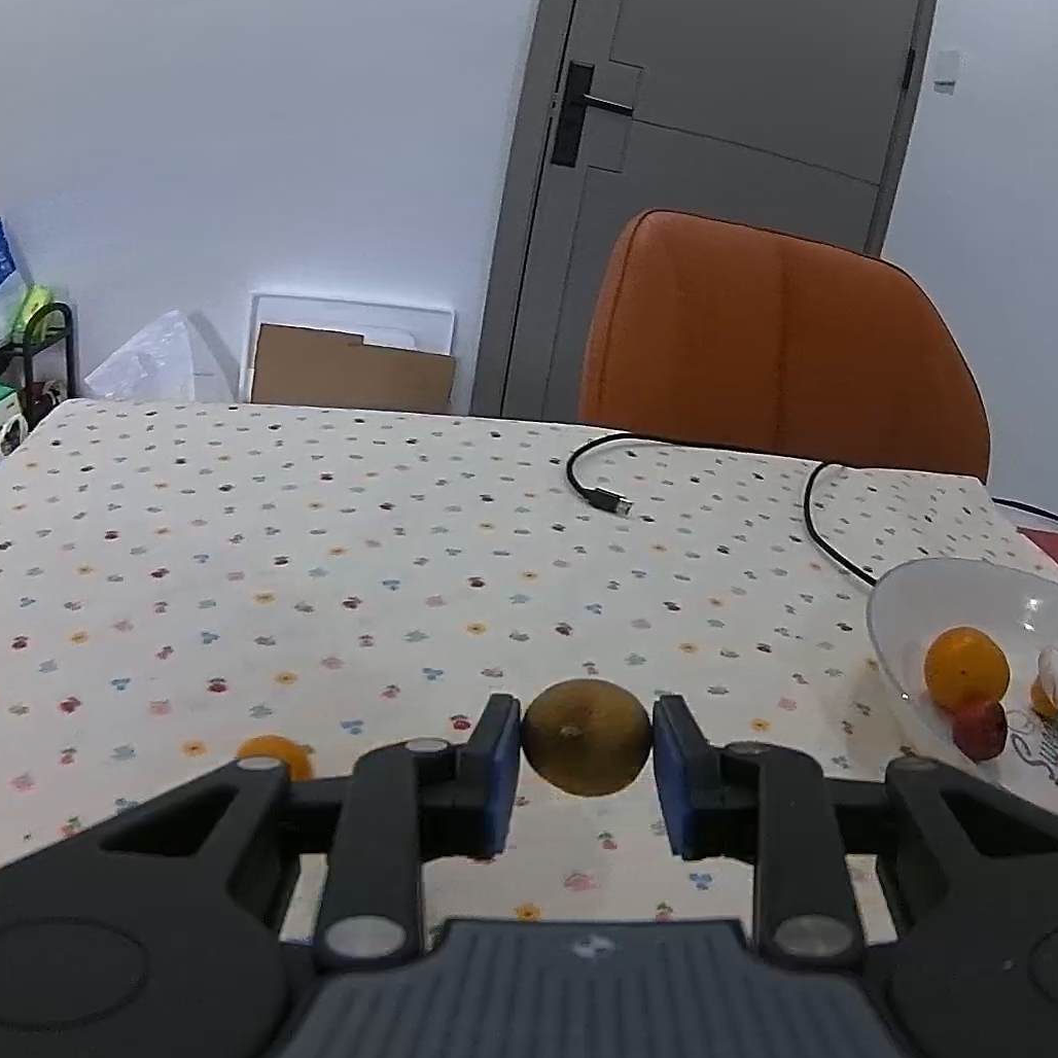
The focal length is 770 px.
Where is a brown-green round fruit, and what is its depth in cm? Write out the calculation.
Position in the image: (585, 734)
Opposite edges: (586, 678), (586, 796)
Size in pixels = 796 - 678 = 118 px
Actual size ≈ 2.4 cm
Depth = focal length * actual size / size in pixels = 770 * 2.4 / 118 = 15.7 cm
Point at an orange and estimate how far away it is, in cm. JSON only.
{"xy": [967, 669], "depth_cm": 28.7}
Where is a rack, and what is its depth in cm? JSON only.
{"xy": [7, 357], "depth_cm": 131.4}
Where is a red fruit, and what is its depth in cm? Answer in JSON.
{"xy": [979, 725], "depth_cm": 26.8}
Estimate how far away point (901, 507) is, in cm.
50.6
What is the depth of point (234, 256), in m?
1.480
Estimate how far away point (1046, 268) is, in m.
1.112
